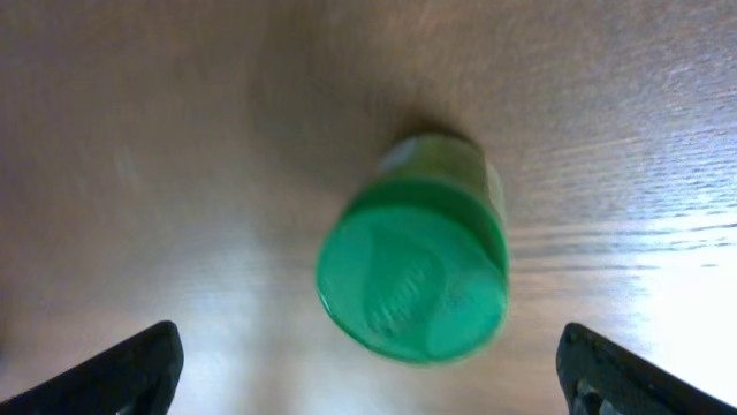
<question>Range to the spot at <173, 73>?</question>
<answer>21.0 cm</answer>
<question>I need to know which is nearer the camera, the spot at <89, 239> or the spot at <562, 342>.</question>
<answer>The spot at <562, 342></answer>
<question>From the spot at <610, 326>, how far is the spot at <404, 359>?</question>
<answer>13.8 cm</answer>
